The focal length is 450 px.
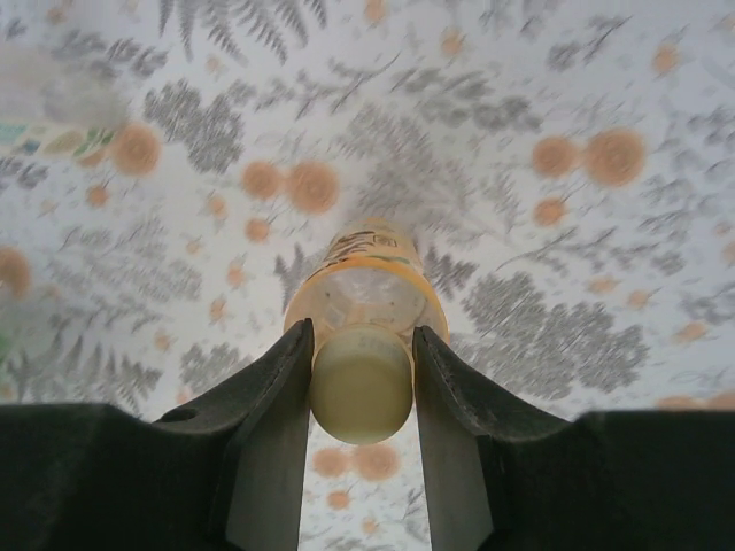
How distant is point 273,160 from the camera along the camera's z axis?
343mm

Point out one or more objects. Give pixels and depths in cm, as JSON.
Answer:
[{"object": "pale cap", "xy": [360, 390], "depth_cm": 12.6}, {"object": "amber bottle", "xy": [365, 293], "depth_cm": 16.1}]

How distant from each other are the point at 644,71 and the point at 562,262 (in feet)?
0.449

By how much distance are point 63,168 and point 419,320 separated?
35.5 cm

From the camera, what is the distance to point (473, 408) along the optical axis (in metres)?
0.078

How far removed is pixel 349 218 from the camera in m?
0.346

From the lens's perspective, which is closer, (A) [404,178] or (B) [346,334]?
(B) [346,334]

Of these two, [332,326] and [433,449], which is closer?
[433,449]

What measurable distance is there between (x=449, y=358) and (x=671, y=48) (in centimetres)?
30.6

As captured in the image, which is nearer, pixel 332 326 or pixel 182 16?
pixel 332 326

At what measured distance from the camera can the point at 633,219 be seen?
0.319m

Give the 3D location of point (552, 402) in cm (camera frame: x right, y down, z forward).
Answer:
(14.6, 10.2, 35.8)

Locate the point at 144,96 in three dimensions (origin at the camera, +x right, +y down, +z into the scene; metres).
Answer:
(-0.174, -0.136, 0.345)

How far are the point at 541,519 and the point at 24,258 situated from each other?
1.552ft

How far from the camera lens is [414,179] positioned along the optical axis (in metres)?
0.333

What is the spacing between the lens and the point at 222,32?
1.071 ft

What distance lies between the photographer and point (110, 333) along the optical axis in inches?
15.68

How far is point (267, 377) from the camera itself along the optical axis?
0.095 meters
